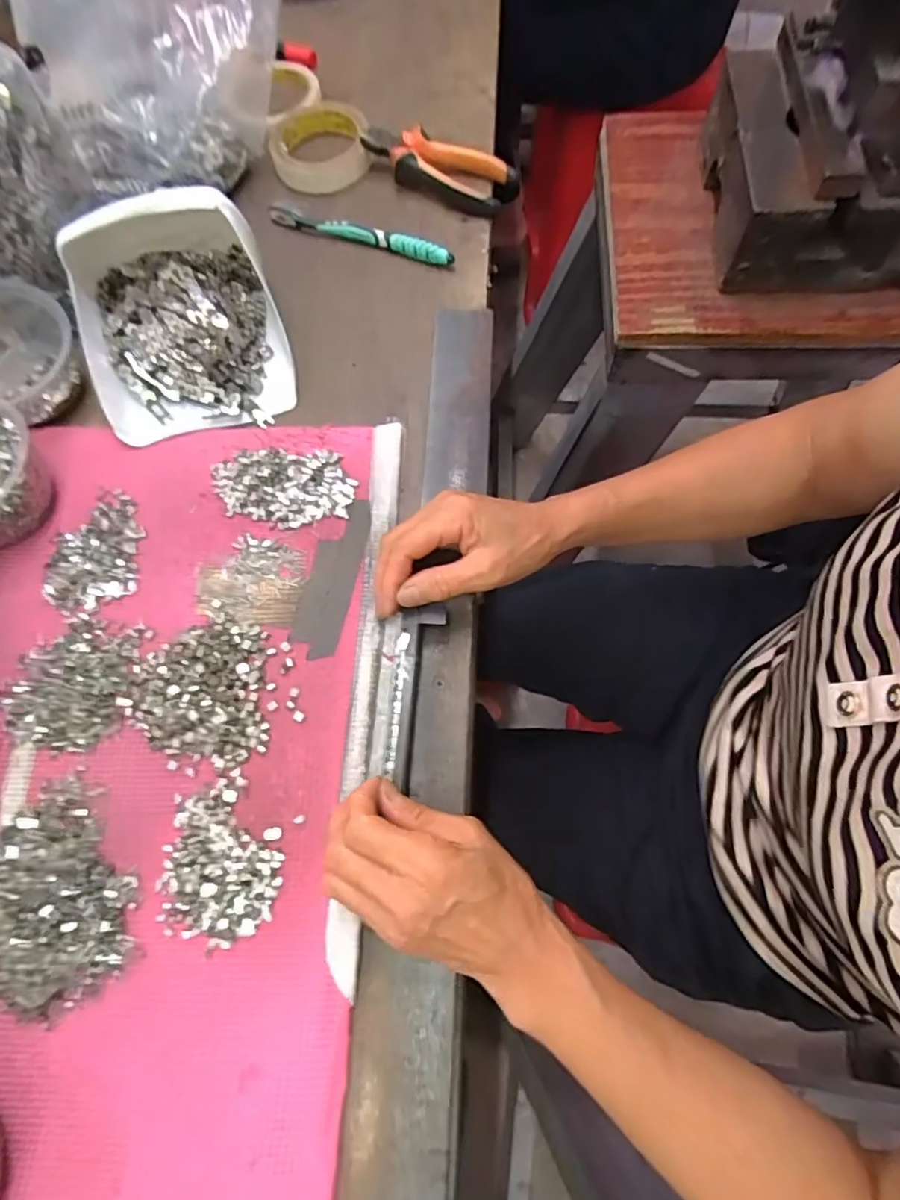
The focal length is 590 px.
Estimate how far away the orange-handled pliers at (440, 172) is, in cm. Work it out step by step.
Opposite edges: (360, 138), (519, 195)
True span across the view ≈ 15.7 cm
Span in pixels = √((519 - 360)² + (195 - 138)²) = 169 px
Distance = focal length · true span / span in pixels = 590 · 15.7 / 169 = 54.8 cm
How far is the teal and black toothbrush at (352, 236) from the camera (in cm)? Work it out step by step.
Opposite edges: (269, 210), (455, 259)
True span across the view ≈ 17.5 cm
Span in pixels = √((455 - 269)² + (259 - 210)²) = 192 px
Distance = focal length · true span / span in pixels = 590 · 17.5 / 192 = 53.8 cm
